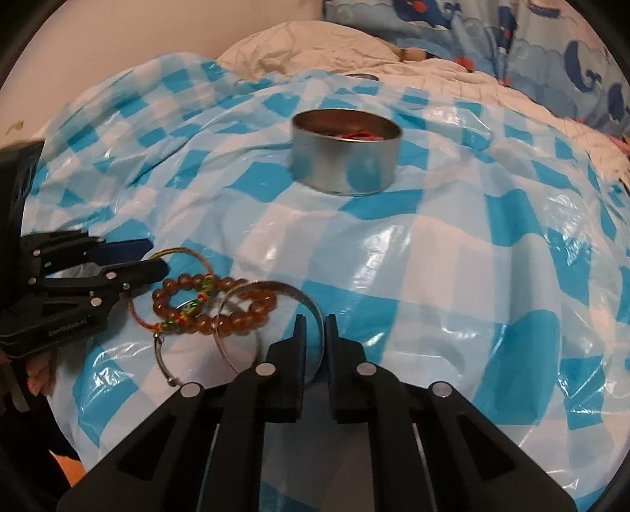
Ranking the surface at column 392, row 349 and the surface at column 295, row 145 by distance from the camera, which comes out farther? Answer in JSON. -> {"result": "surface at column 295, row 145"}
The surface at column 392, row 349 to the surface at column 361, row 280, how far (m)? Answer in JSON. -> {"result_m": 0.042}
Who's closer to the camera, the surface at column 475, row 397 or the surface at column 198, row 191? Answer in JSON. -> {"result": "surface at column 475, row 397"}
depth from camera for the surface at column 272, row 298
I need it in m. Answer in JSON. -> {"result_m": 0.136}
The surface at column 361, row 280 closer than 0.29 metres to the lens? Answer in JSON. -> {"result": true}
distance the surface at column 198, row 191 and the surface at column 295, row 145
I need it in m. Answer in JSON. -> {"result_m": 0.107}
